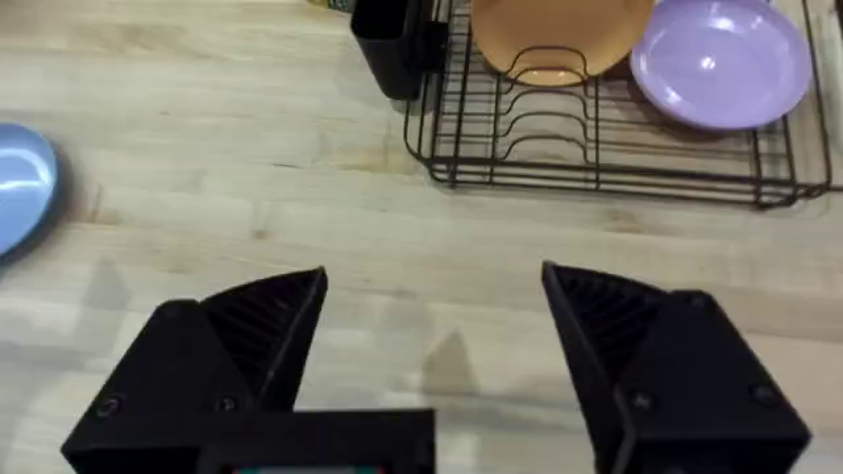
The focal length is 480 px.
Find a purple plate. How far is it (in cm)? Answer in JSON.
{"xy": [721, 54], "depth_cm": 52.0}
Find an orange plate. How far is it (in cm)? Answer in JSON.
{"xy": [596, 26], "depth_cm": 50.2}
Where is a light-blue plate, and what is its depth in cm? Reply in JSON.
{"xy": [28, 156], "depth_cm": 56.5}
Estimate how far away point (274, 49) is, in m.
0.604
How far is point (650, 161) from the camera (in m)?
0.519
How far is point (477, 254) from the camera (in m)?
0.502
